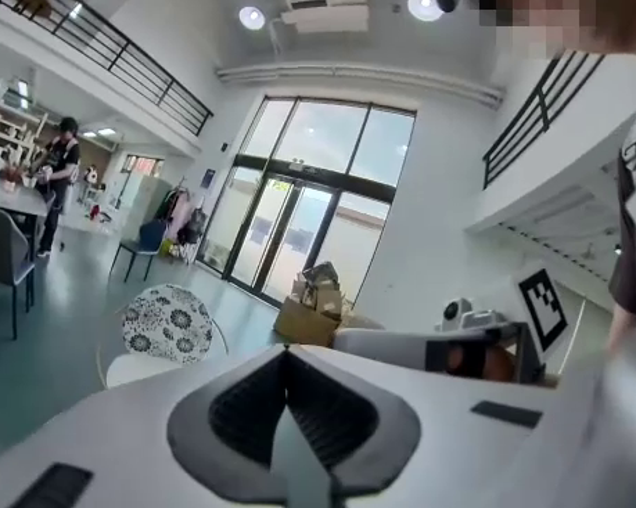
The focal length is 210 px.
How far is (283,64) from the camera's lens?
133.13 inches

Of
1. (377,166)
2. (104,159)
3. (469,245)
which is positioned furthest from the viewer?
(104,159)

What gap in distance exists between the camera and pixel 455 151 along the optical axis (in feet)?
9.790

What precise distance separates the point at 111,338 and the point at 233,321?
151.8 centimetres

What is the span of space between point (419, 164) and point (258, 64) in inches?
170.67

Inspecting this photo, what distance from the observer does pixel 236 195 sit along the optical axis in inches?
161.59

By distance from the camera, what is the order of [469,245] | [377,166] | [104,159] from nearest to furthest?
[469,245] → [377,166] → [104,159]

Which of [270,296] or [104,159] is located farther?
[104,159]

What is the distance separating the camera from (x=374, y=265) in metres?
3.178

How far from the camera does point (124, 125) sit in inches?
123.67

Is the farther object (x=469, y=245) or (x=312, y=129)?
(x=312, y=129)

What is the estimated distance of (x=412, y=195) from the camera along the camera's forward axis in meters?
3.131

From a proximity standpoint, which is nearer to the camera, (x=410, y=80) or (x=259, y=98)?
(x=410, y=80)

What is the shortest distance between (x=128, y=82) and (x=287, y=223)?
13.848 feet

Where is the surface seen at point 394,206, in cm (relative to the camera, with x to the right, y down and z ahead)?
(119.0, -71.6, 318.9)

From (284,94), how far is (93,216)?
614.9 centimetres

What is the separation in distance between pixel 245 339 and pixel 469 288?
3.097m

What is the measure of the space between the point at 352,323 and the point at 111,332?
2.445 m

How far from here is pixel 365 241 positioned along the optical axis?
3.545m

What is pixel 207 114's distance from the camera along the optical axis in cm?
410.6

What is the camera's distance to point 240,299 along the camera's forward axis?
131.24 inches

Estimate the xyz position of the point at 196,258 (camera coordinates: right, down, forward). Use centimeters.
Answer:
(-263.8, 11.0, 405.9)

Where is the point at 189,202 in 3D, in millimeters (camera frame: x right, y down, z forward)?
(-2597, -1052, 3663)
